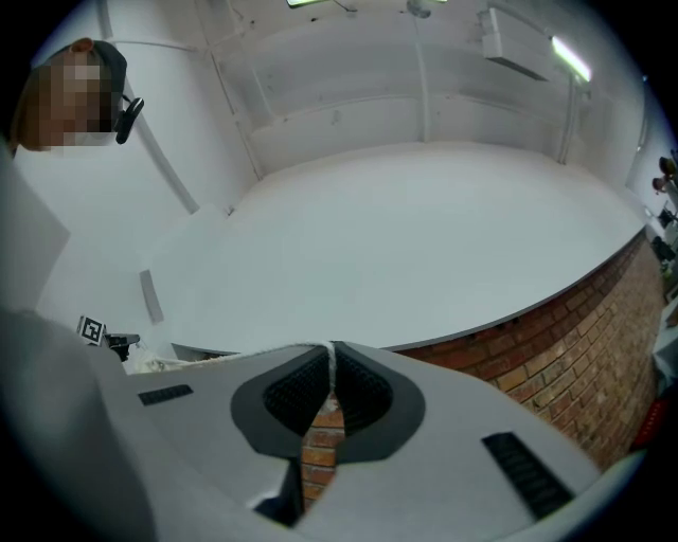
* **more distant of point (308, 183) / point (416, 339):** Point (308, 183)
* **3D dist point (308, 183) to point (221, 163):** 74.7 centimeters
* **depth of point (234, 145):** 109.1 centimeters
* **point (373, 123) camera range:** 120.2 centimeters
